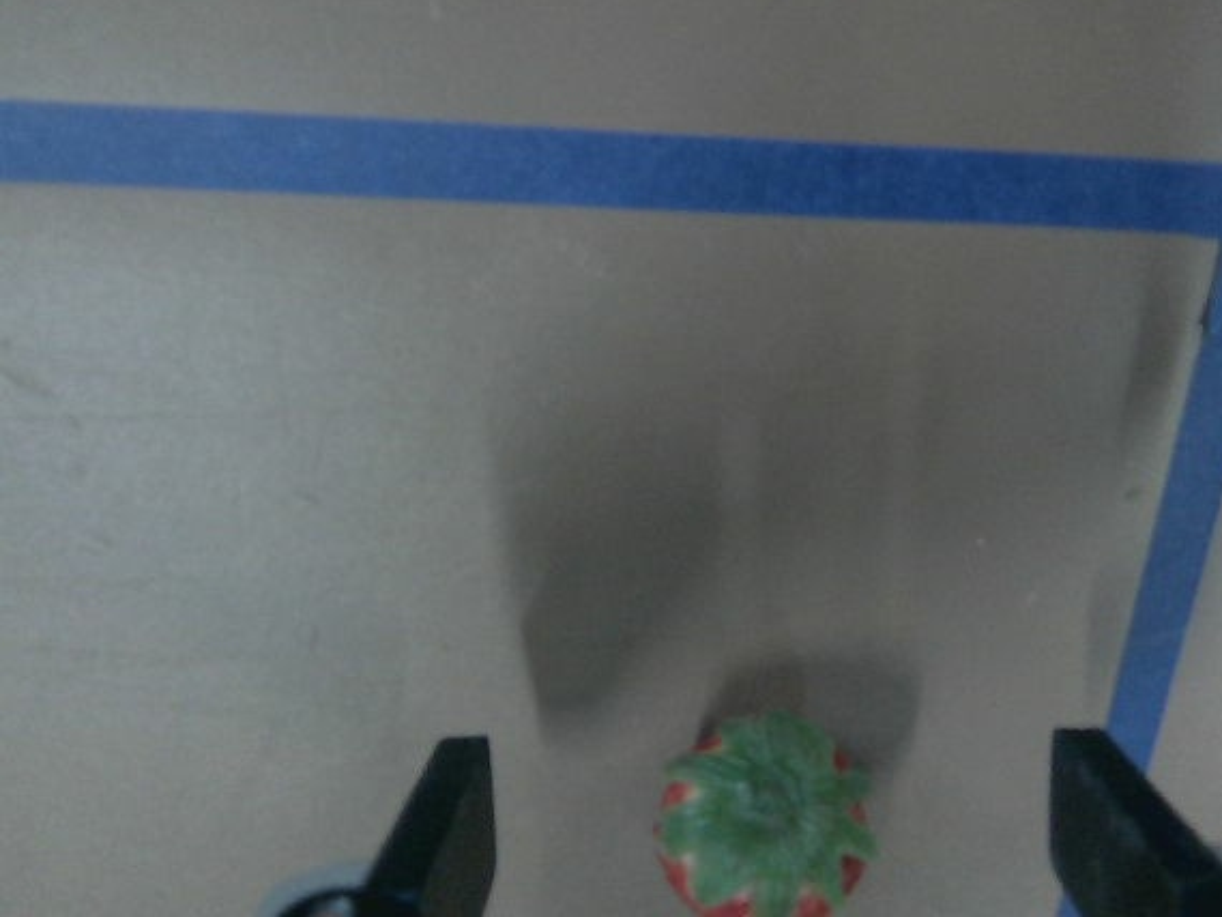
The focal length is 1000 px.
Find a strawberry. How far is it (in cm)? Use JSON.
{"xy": [761, 832], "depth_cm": 14.2}
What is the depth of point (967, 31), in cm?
12.9
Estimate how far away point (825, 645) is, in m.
0.160
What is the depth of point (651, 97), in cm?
12.9
